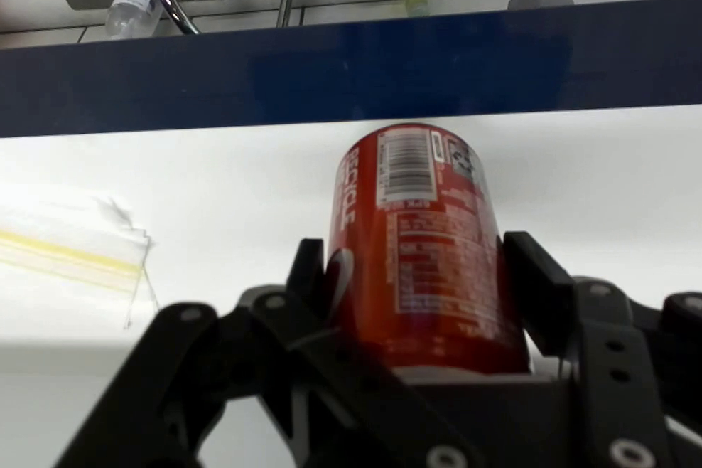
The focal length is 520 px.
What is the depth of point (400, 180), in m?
0.156
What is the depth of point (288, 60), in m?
0.252
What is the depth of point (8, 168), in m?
0.261
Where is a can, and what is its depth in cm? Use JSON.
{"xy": [417, 278], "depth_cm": 12.9}
